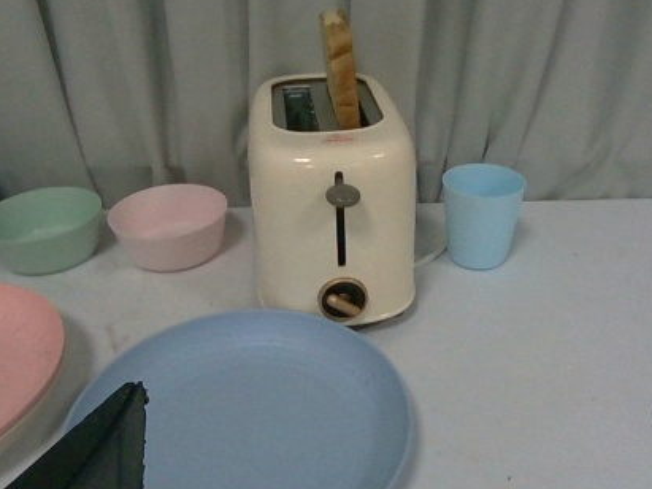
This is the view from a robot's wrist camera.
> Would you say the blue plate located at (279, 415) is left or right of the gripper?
Left
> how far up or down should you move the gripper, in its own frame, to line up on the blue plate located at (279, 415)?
10.1 inches down
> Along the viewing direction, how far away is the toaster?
About 17.6 inches
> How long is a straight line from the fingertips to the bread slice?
About 17.3 inches
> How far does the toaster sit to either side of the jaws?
0.2 inches left
